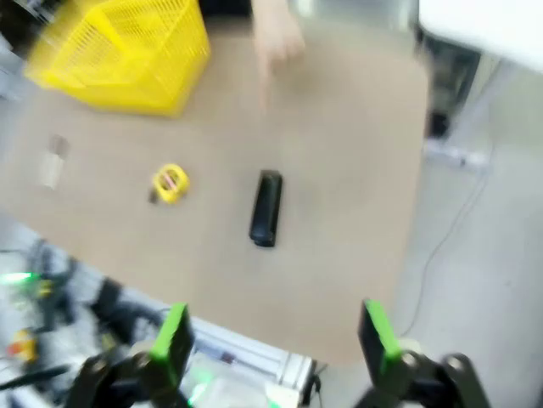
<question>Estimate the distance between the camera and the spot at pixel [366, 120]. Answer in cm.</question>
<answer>50 centimetres</answer>
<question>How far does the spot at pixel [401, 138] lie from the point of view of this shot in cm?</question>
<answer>48 centimetres</answer>
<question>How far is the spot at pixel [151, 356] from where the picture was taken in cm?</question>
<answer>9 centimetres</answer>
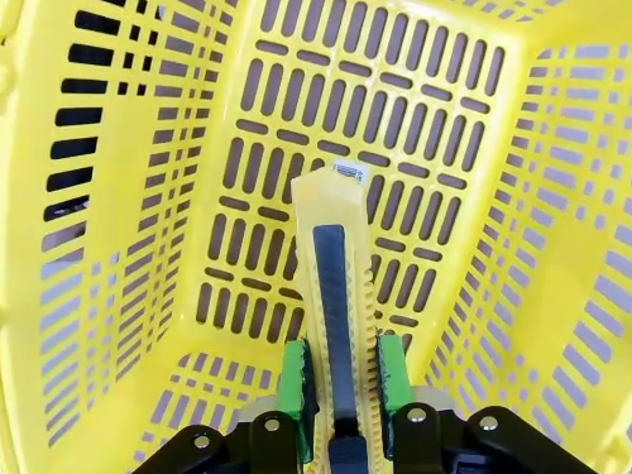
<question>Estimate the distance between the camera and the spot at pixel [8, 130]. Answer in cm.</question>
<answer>12 centimetres</answer>
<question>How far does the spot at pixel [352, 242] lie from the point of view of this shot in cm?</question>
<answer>13 centimetres</answer>
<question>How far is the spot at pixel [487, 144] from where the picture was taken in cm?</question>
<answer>29 centimetres</answer>
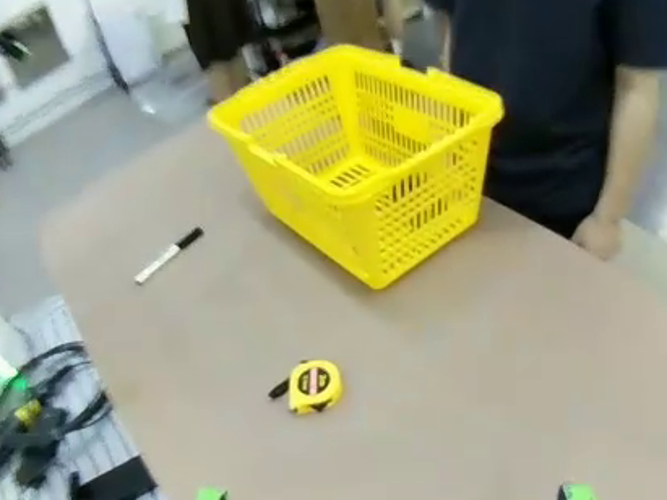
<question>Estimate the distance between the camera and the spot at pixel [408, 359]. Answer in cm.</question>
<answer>66 centimetres</answer>
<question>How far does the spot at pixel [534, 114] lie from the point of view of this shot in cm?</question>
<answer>84 centimetres</answer>
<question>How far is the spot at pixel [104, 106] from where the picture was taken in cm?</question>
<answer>393 centimetres</answer>
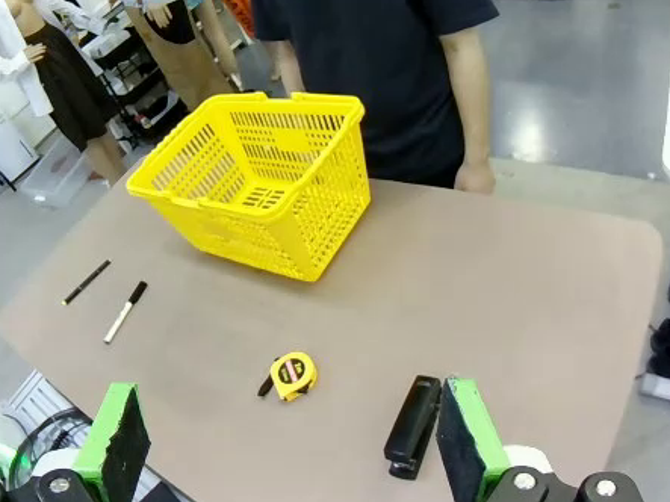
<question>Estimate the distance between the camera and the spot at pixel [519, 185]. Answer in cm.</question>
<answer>213 centimetres</answer>
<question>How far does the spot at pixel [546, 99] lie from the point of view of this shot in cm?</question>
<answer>244 centimetres</answer>
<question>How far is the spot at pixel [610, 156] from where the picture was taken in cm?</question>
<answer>207 centimetres</answer>
